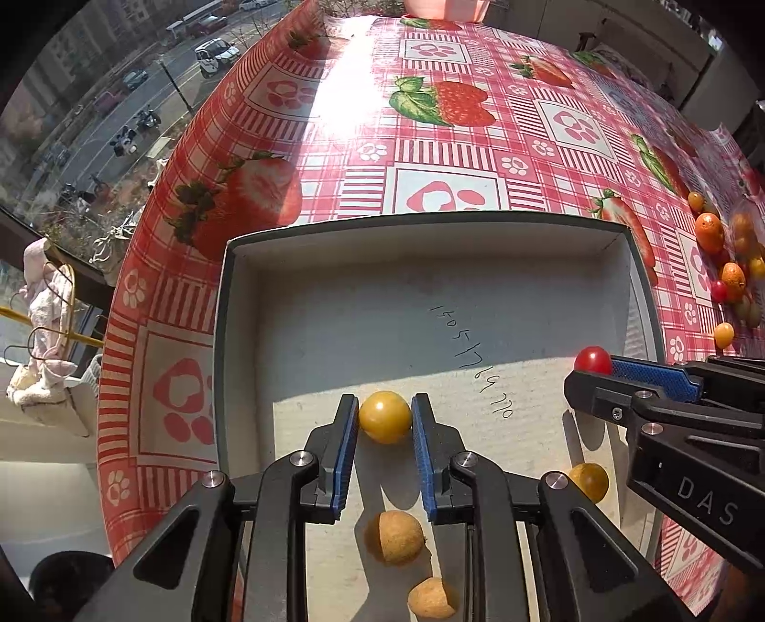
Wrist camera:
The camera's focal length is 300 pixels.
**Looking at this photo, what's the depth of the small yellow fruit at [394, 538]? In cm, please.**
Around 9.4 centimeters.

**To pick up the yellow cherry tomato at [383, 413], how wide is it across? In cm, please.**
Around 2.1 centimeters.

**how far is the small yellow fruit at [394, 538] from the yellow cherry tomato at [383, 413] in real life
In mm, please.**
Around 52 millimeters.

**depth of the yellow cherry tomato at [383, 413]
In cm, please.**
Around 10.9 centimeters.

